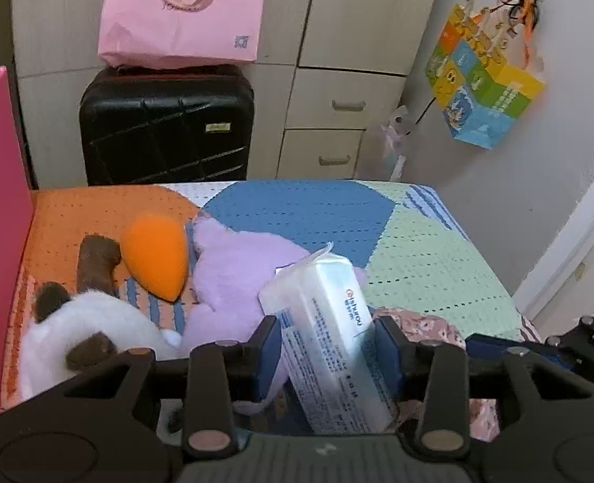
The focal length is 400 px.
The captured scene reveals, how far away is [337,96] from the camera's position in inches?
41.24

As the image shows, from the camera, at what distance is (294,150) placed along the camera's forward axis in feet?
3.75

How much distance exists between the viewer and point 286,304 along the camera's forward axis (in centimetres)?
16.9

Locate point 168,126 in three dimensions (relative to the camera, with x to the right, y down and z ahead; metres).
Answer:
(-0.246, -0.215, 0.704)

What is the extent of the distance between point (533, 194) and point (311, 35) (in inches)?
24.98

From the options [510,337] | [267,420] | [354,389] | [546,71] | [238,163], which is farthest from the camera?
[238,163]

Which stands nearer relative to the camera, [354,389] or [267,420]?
[354,389]

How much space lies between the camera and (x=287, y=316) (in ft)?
0.56

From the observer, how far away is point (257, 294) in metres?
0.19

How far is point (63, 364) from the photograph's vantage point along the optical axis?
11.1cm

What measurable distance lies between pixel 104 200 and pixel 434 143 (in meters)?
0.91

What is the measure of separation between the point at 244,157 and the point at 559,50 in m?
0.68

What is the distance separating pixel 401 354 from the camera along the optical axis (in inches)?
4.42

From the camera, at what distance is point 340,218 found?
0.989ft

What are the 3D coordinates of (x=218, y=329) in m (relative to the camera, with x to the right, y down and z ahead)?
(-0.036, 0.040, 0.178)

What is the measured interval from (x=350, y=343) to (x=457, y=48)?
0.78m

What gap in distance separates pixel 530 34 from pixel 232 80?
2.008 feet

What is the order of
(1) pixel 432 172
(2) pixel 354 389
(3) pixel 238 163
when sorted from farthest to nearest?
(1) pixel 432 172 → (3) pixel 238 163 → (2) pixel 354 389

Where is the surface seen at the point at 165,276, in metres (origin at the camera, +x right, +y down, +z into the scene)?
(-0.070, 0.019, 0.205)

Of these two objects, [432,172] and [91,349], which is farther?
[432,172]

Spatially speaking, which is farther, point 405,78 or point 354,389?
point 405,78

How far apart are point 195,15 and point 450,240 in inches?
25.04

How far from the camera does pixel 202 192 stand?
29.1 cm
